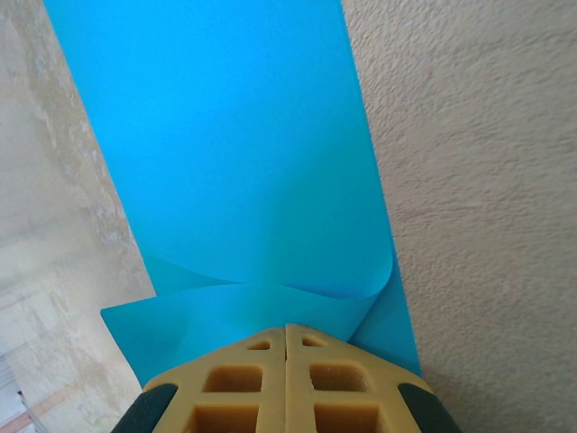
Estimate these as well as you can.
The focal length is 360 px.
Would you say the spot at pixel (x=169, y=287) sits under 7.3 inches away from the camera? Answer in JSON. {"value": true}
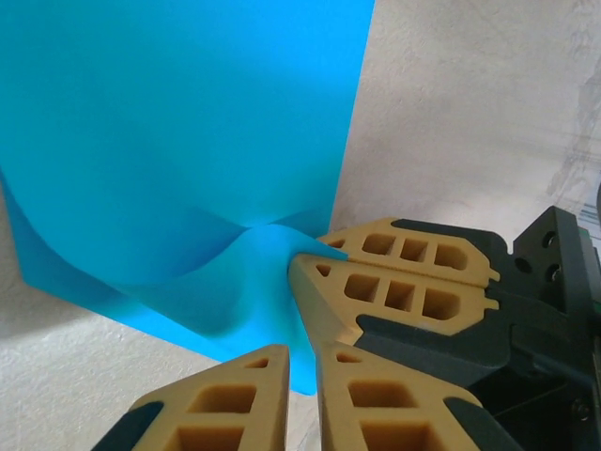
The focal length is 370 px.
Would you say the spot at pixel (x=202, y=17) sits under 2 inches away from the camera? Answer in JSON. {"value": false}
